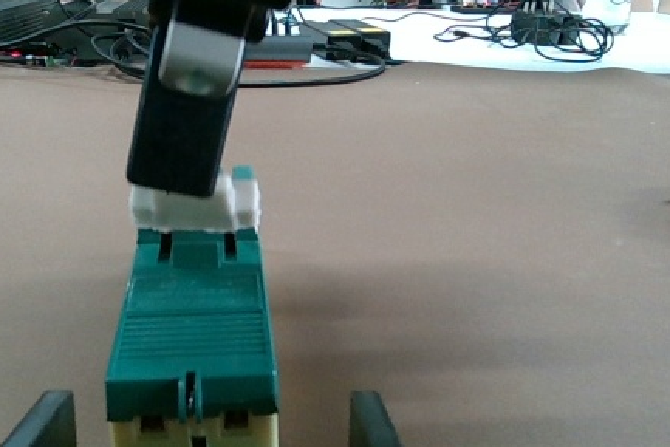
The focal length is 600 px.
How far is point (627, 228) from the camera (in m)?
0.292
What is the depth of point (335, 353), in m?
0.203
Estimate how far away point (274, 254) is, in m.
0.268
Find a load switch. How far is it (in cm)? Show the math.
Location: (192, 348)
Opposite edges: (120, 319), (268, 311)
Apparent span = √((268 − 120)² + (319 − 311)²) = 148 px
Actual span ≈ 4.2 cm
Distance from the camera = focal length × actual span / apparent span = 600 × 4.2 / 148 = 17.0 cm
